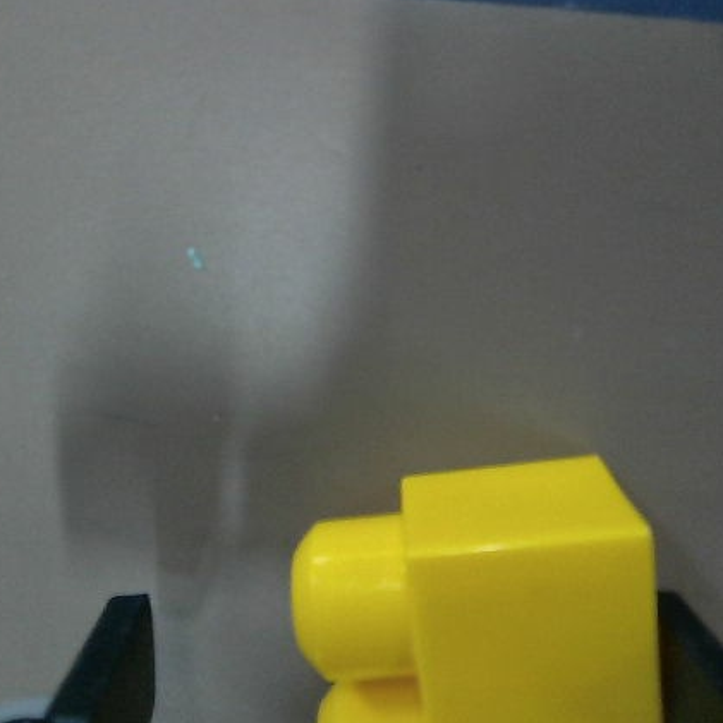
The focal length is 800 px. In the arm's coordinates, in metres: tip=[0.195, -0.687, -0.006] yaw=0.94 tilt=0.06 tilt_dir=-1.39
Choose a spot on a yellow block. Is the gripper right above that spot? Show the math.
Yellow block: at (500, 596)
Going straight down, the gripper lands at: (397, 603)
Offset right in the image ~ 0.015 m
Offset up in the image ~ 0.020 m
Image right, in the arm's axes = (cos(yaw), sin(yaw)) = (cos(0.94), sin(0.94)) = (0.590, 0.808)
Image up, in the arm's axes = (-sin(yaw), cos(yaw)) = (-0.808, 0.590)
Move = offset right * image right + offset up * image up = 0.015 * (0.590, 0.808) + 0.020 * (-0.808, 0.590) = (-0.007, 0.024) m
New position = tip + move = (0.195, -0.687) + (-0.007, 0.024) = (0.188, -0.663) m
Length of the move = sqrt((-0.007)**2 + 0.024**2) = 0.025 m
Lined up (within 0.02 m)? 0.025 >= 0.02, so no
